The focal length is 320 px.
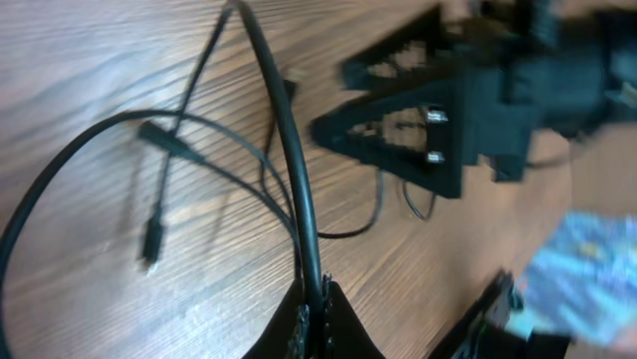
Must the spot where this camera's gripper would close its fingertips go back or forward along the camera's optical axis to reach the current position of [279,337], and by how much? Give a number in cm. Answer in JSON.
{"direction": "back", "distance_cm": 3.5}

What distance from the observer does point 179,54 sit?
0.248 metres

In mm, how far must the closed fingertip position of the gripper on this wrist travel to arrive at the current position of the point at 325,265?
263

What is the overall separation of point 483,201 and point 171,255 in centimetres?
49.5

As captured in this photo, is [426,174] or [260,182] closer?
[426,174]

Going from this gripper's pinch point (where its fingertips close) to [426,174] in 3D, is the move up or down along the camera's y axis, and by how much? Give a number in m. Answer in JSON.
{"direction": "up", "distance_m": 0.037}

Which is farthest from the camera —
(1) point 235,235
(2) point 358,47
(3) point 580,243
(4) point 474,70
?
(3) point 580,243

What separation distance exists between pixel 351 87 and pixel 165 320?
23.1 cm

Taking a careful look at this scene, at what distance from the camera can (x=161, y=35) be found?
0.787ft

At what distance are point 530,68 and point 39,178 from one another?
0.900ft

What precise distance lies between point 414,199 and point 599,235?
73.7 centimetres

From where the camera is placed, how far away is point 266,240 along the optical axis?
12.03 inches

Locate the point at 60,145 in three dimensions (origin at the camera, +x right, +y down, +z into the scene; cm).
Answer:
(-16.9, -2.3, 20.9)

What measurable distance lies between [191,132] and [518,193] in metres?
0.623

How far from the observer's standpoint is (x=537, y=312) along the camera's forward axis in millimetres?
1064

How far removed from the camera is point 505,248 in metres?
0.616

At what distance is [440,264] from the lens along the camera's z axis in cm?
48.6

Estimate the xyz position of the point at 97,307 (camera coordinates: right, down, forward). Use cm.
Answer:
(-15.8, 9.0, 22.7)

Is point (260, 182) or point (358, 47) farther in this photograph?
point (358, 47)

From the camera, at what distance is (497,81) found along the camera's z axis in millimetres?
121

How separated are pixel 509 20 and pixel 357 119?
3.45 inches

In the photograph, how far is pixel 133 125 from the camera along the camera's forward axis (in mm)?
233

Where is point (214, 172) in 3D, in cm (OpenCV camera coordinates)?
(-8.8, -0.7, 27.1)

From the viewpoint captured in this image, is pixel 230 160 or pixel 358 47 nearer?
pixel 230 160

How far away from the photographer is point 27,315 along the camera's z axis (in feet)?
0.673

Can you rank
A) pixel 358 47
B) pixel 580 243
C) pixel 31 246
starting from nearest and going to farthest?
pixel 31 246 → pixel 358 47 → pixel 580 243

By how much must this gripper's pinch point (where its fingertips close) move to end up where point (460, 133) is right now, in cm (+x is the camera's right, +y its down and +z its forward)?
(5.9, -5.3, 3.8)
